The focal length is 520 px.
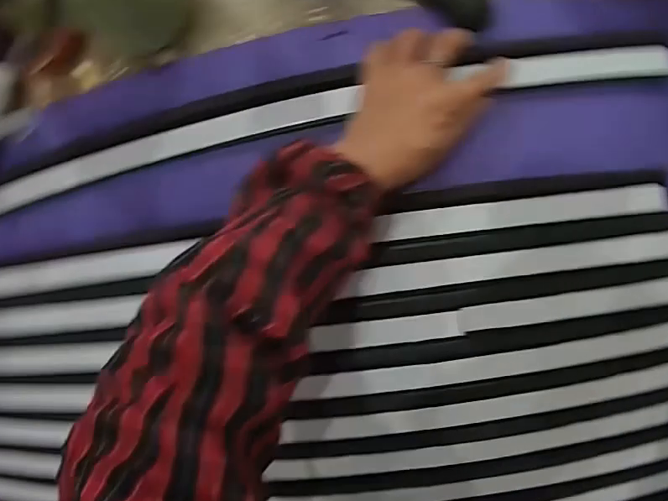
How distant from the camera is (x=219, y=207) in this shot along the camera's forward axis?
41.2 centimetres

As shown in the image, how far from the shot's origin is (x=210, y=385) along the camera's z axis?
238mm

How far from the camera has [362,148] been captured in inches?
13.35

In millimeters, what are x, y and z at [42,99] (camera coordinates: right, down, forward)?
(-292, -146, 434)

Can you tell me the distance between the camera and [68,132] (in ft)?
1.335

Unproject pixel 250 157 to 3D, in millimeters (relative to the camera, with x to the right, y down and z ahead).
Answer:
(-68, -73, 404)

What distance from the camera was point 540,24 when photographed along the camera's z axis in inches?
13.85

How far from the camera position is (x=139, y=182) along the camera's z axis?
16.21 inches

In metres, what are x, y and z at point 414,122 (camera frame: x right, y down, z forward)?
(0.052, -0.085, 0.332)

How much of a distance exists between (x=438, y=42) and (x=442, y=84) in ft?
0.113

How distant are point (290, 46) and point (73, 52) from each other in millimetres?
225

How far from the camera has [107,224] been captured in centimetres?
42.0

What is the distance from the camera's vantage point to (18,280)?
430 mm

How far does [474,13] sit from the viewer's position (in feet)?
1.189
